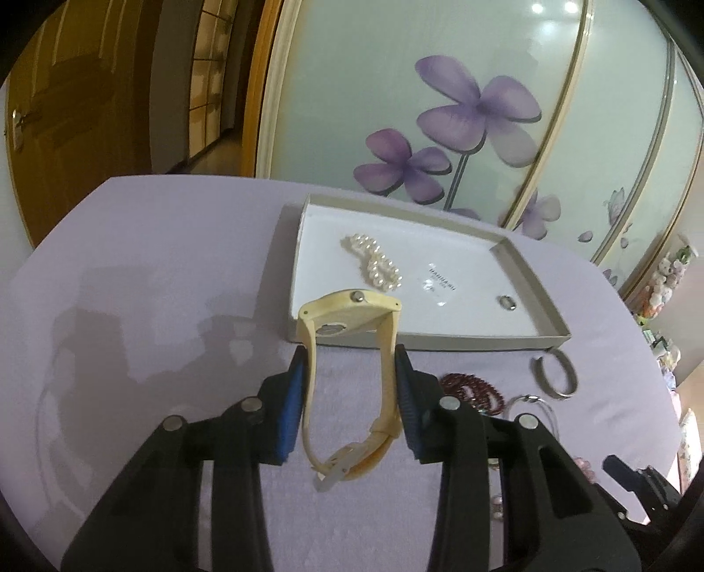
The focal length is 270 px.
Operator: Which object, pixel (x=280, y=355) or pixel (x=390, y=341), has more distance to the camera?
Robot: pixel (x=280, y=355)
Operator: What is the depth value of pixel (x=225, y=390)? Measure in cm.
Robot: around 14.9 centimetres
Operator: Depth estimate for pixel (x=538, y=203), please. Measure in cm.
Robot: around 79.9 centimetres
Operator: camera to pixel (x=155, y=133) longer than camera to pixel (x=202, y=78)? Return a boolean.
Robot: false
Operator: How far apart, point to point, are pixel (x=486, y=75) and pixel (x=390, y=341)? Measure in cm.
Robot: around 76.6 centimetres
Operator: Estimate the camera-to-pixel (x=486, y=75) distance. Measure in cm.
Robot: around 48.1 centimetres
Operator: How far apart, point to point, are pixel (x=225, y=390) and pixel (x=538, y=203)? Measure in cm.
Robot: around 108.2 centimetres
